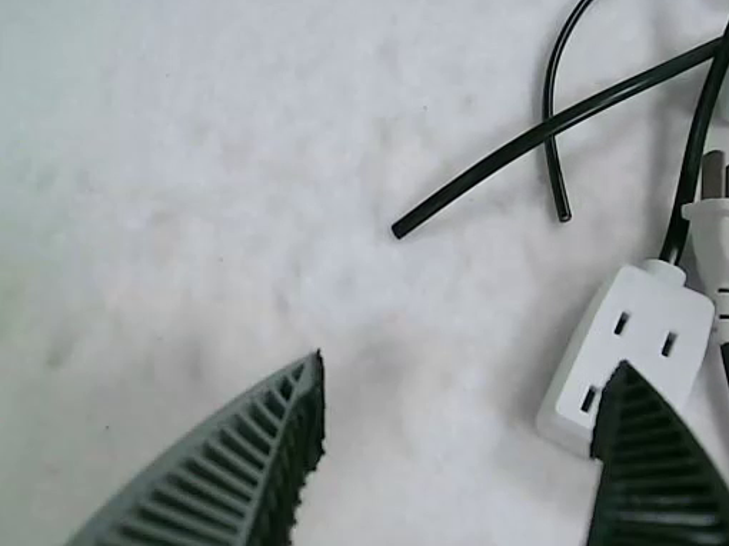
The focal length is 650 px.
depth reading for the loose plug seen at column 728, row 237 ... 0.162 m.
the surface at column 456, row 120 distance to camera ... 0.181 m.
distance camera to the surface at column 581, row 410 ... 0.150 m.
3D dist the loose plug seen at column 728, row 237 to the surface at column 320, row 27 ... 0.124 m.
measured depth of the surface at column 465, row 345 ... 0.165 m.
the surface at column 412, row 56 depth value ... 0.187 m.
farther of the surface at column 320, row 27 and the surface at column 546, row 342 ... The surface at column 320, row 27.
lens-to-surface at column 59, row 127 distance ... 0.188 m.
